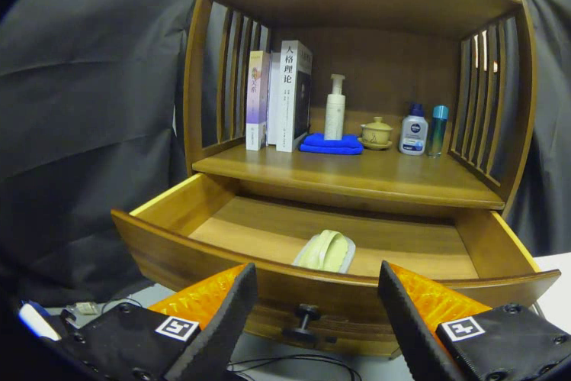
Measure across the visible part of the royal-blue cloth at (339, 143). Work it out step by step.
Real size ~ 12.8 cm
Endpoints: (302, 142), (361, 145)
Apparent size = sqrt((361 - 302)**2 + (145 - 142)**2) = 59 px
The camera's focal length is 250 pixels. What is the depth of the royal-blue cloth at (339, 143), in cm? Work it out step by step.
Depth = focal length * real size / apparent size = 250 * 12.8 / 59 = 54.2 cm
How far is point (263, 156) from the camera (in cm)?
48.4
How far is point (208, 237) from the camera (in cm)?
37.3
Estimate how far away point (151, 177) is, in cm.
82.0
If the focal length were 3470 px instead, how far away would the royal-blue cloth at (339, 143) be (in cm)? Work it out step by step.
Depth = focal length * real size / apparent size = 3470 * 12.8 / 59 = 752.8 cm
